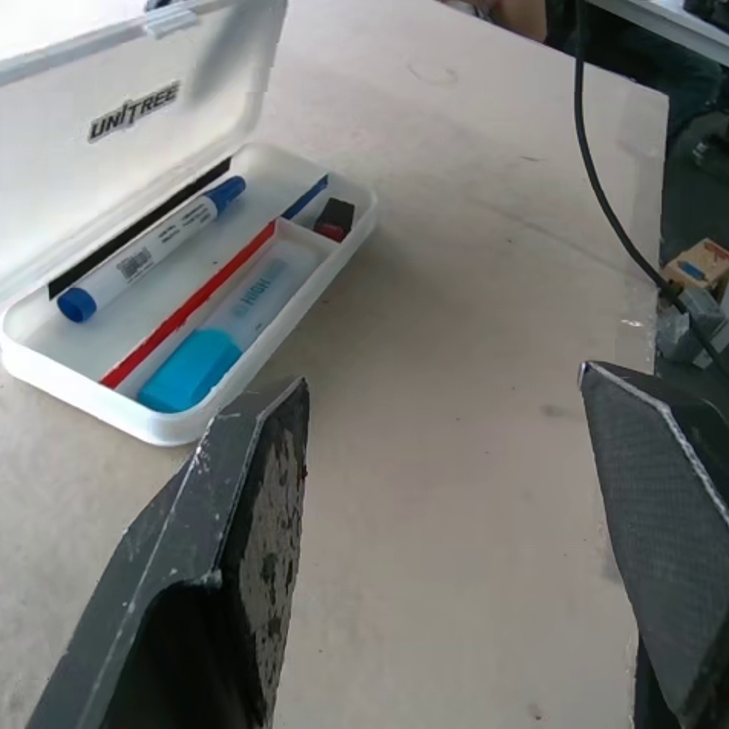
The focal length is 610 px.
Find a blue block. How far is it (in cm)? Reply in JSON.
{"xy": [190, 369], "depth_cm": 23.3}
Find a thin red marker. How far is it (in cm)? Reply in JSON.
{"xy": [193, 305], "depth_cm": 25.7}
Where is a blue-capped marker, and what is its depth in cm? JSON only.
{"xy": [146, 254], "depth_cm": 26.1}
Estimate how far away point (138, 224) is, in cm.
26.6
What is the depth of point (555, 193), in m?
0.42
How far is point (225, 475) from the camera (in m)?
0.07
